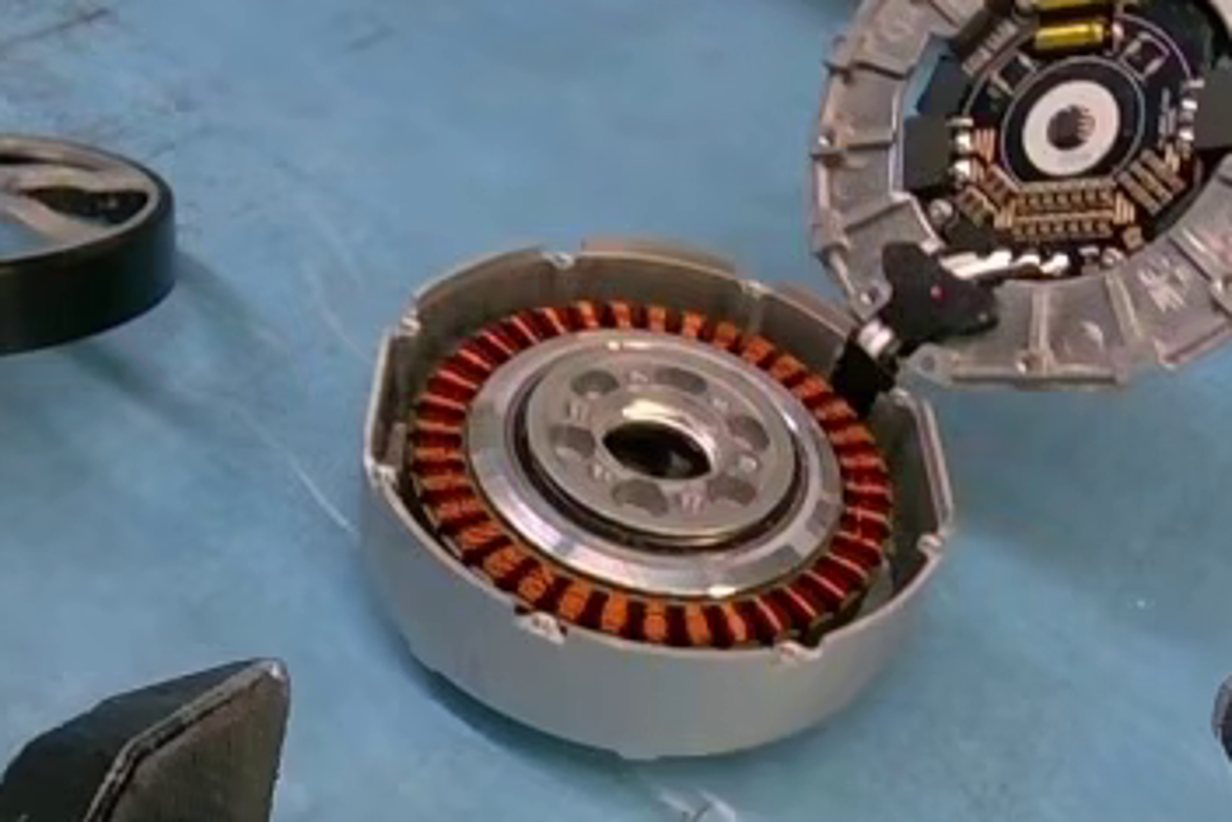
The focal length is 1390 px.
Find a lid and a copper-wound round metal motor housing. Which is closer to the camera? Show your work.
Lid: at (1107, 89), depth ≈ 21.9 cm
Copper-wound round metal motor housing: at (705, 645), depth ≈ 19.4 cm
Compare the depths: 19.4 < 21.9
Closer: copper-wound round metal motor housing
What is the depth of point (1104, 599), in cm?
24.7
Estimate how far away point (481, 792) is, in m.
0.199
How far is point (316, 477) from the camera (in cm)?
23.6
